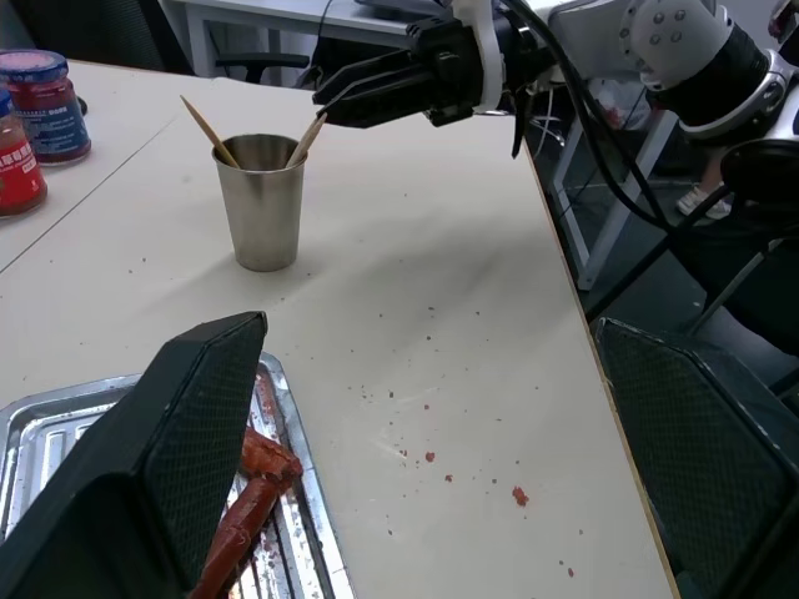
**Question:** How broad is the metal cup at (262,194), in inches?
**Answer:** Approximately 2.1 in

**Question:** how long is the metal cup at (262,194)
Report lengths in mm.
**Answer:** Approximately 97 mm

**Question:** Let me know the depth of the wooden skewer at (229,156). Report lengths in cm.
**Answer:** Approximately 33.5 cm

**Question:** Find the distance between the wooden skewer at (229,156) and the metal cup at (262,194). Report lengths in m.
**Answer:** Approximately 0.038 m

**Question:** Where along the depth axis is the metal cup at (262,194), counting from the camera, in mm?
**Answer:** Approximately 329 mm

